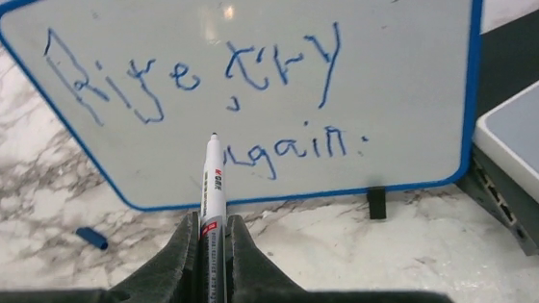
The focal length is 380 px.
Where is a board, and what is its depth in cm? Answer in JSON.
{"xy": [325, 55], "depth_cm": 22.8}
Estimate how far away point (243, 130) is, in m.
0.282
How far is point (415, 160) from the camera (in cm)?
27.0
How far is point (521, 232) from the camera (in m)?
0.237
